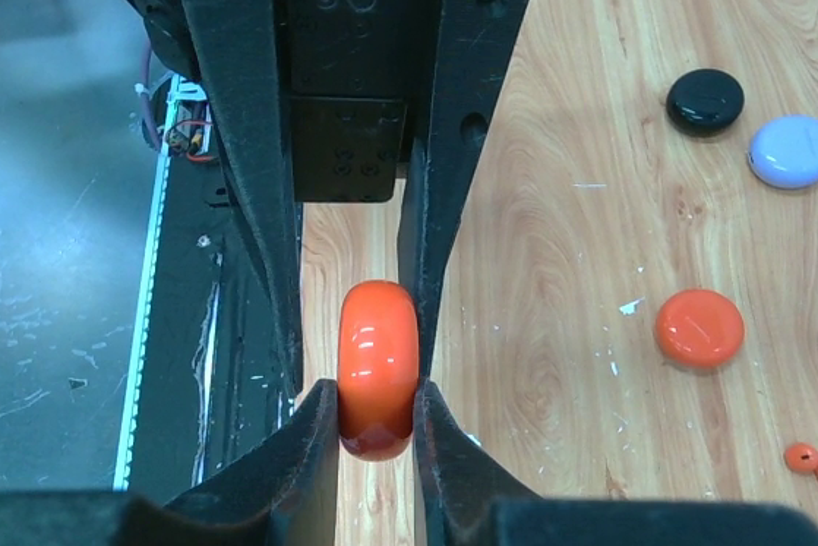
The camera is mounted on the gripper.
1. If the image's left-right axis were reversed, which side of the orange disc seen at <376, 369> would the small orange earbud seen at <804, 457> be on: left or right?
left
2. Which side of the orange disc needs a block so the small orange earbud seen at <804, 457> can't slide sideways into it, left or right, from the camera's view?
right
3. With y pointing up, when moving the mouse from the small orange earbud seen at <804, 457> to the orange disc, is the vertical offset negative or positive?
positive
